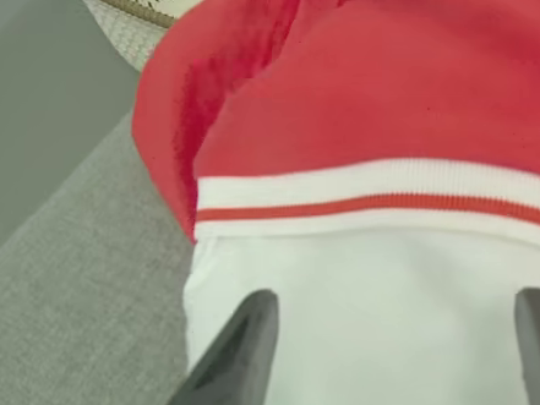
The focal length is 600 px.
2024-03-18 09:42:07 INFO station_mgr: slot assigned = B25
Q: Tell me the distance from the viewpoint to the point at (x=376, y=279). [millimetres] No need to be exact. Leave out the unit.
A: 126
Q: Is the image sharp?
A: No, the image looks rather soft and a little blurry.
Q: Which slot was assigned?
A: The assigned slot was B25.
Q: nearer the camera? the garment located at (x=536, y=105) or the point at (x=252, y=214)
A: garment located at (x=536, y=105)
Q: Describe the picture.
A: A gripper's dark fingers reach over red and white fabric with a striped ribbed band, lying on a grey surface.
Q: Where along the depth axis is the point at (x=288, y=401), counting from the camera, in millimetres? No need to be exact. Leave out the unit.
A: 125
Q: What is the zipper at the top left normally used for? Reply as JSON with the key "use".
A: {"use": "opening and closing a fabric item"}
